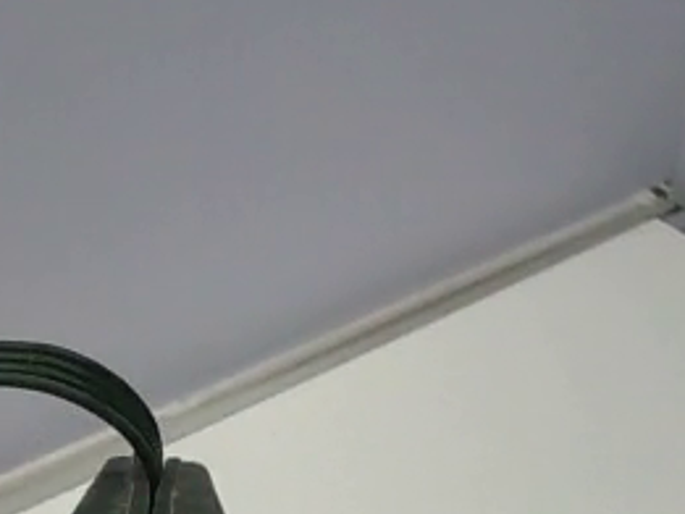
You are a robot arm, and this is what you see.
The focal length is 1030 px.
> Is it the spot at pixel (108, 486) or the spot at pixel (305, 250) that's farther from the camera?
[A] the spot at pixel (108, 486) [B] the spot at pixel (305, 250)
B
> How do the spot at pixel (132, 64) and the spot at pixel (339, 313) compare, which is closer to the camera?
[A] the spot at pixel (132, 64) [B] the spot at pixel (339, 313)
A
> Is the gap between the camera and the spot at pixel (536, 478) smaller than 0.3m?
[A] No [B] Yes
A
